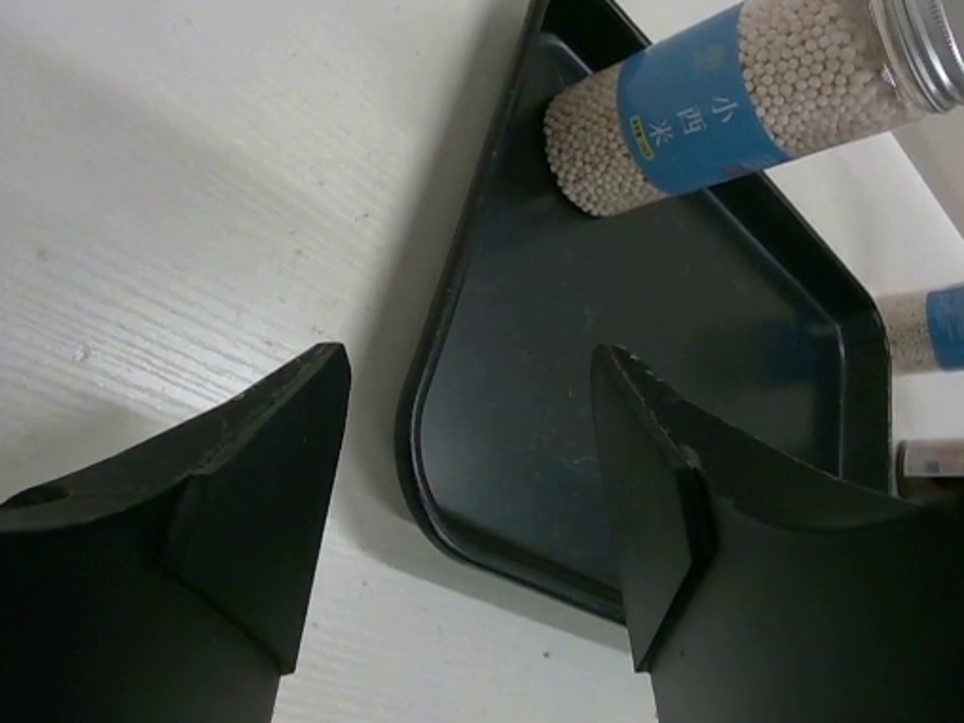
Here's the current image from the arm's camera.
Query: Looking at the gripper, is the tray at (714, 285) off to its left or its right?
[A] right
[B] left
Result: A
Query: Estimate how far from the lens the tray is.
[A] 25.8 centimeters
[B] 38.3 centimeters
[C] 56.8 centimeters
Result: B
